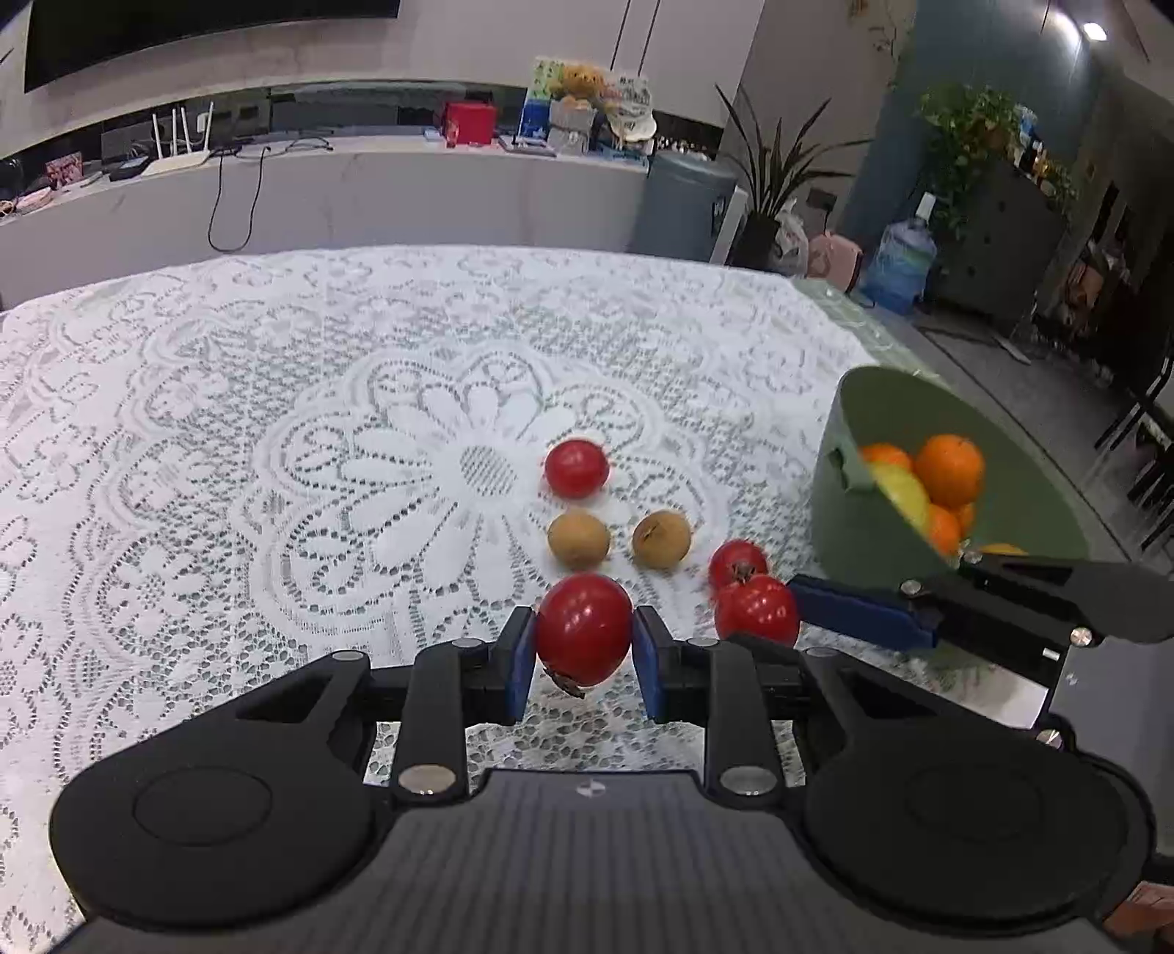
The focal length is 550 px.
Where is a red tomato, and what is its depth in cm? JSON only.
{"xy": [582, 623], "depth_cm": 14.6}
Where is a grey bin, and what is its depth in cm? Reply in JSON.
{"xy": [682, 205], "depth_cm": 136.4}
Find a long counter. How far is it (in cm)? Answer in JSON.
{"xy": [366, 191], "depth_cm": 122.4}
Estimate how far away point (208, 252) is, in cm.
113.0
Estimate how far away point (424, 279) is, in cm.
42.2
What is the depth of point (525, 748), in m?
0.18
